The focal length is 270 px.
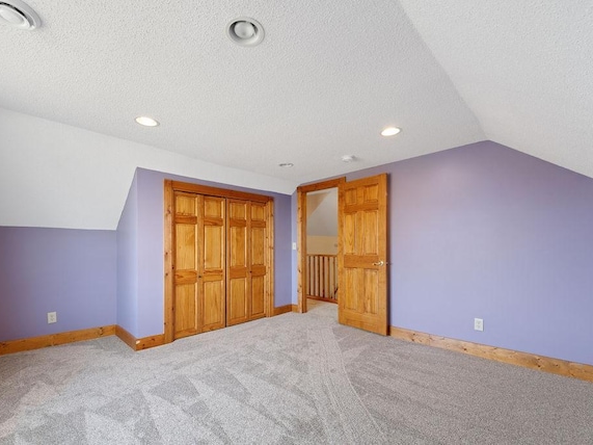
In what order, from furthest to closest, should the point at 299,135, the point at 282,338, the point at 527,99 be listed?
1. the point at 282,338
2. the point at 299,135
3. the point at 527,99

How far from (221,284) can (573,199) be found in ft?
12.9

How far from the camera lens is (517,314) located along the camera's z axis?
2.72m

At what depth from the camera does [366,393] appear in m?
2.13

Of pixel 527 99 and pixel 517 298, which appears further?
pixel 517 298

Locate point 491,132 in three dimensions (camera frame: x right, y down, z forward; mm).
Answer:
(1824, -842, 2612)

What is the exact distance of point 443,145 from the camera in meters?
3.03

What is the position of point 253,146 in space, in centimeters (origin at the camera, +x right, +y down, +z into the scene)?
(-48, -84, 296)

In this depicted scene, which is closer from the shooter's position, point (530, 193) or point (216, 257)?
point (530, 193)

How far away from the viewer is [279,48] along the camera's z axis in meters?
1.46

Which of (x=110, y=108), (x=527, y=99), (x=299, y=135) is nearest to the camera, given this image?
(x=527, y=99)

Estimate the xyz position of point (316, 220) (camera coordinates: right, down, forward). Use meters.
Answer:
(0.48, -0.04, 6.89)

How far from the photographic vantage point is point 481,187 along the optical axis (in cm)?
296

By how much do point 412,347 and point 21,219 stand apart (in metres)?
4.55

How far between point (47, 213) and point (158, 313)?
5.46 feet

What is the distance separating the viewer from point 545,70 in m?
1.27

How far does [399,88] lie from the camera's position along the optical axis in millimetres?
1874

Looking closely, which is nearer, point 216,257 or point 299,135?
point 299,135

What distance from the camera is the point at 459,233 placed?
10.1 ft

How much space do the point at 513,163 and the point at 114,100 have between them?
363 cm

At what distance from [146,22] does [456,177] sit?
10.4ft

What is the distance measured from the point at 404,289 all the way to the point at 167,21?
346 cm

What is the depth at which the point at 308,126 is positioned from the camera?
2.48 meters
